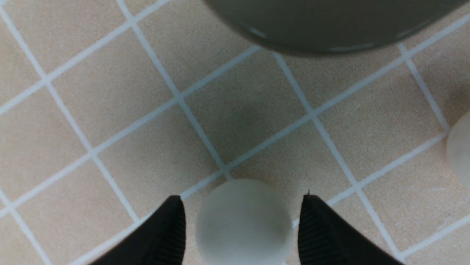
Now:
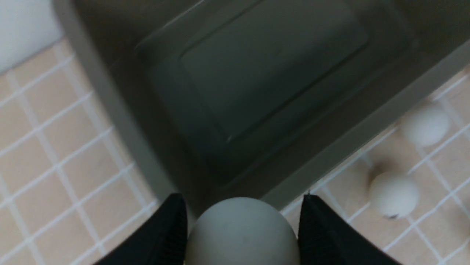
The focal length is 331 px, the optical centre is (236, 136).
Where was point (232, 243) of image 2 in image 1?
moved
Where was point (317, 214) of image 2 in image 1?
on the gripper
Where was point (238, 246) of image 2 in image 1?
moved
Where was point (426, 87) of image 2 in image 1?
out of view
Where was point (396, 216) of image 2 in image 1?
out of view
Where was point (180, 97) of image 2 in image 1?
out of view
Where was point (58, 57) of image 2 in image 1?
out of view
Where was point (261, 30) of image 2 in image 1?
out of view
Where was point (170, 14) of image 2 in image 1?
out of view
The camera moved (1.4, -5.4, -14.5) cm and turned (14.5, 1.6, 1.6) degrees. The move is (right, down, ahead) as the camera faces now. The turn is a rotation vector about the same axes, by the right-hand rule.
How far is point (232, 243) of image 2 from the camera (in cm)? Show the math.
Match in image 1: it moved, so can't triangulate
Estimated depth ~ 9.4 cm
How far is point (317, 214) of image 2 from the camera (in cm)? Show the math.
Match in image 1: it moves with the camera, so can't triangulate
Estimated depth ~ 9.8 cm
